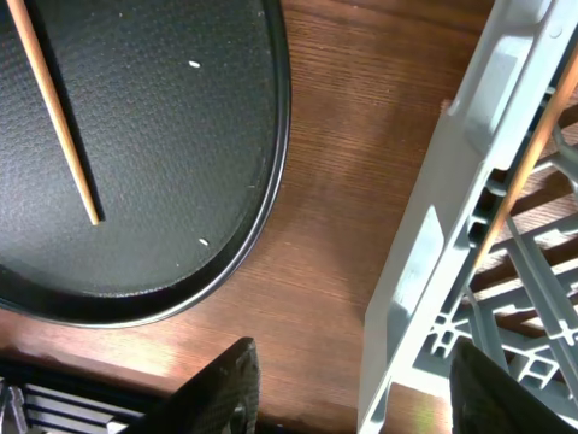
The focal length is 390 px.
<question>After going 7.2 centimetres forward, am I still short of the black tray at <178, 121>? True or false?</question>
<answer>True</answer>
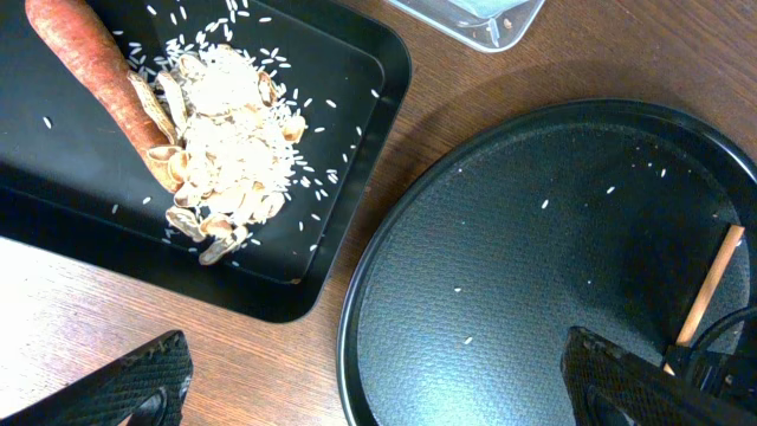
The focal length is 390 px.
<question>After going 7 centimetres forward, am I still short of the black tray at <75, 172>? True or false?</question>
<answer>True</answer>
